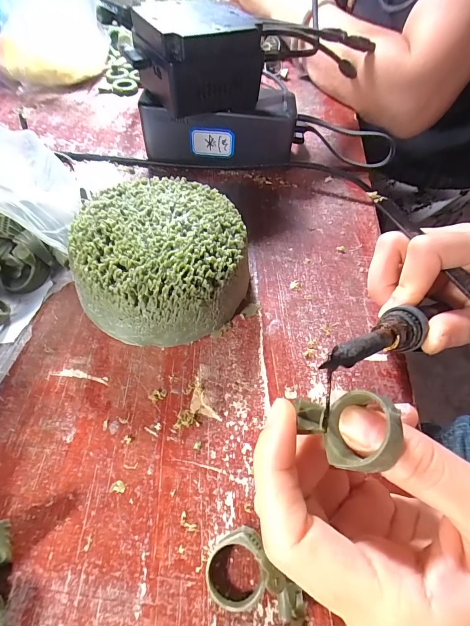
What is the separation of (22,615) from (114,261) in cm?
15.2

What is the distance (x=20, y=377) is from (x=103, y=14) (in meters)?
0.505

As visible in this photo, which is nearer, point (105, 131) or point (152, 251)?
point (152, 251)

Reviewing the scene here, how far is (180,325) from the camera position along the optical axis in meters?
0.182

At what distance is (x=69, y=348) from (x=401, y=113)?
393 mm

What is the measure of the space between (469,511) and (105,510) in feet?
0.461

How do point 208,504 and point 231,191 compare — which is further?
point 231,191

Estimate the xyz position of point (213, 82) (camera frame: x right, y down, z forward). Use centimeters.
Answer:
(-1.6, -16.8, 23.7)

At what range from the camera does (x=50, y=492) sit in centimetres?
15.0

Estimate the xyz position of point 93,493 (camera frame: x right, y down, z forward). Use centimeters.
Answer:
(-6.6, 8.4, 15.0)

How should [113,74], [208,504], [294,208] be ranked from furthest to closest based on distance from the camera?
[113,74] → [294,208] → [208,504]

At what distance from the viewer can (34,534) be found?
140mm

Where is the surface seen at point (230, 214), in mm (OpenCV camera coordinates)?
(-3, -60, 198)

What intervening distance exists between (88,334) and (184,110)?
7.28 inches

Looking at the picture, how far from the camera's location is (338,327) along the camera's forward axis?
0.209 m

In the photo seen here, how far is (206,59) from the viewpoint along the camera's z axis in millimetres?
224

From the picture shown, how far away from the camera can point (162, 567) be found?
0.447 ft

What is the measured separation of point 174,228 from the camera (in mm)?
183

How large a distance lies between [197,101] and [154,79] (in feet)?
0.122

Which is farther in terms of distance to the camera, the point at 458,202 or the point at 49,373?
the point at 458,202

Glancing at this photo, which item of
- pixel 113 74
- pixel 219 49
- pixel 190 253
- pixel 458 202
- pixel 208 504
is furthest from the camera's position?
pixel 458 202

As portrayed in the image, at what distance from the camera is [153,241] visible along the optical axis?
17.8 centimetres

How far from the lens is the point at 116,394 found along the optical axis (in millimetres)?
178
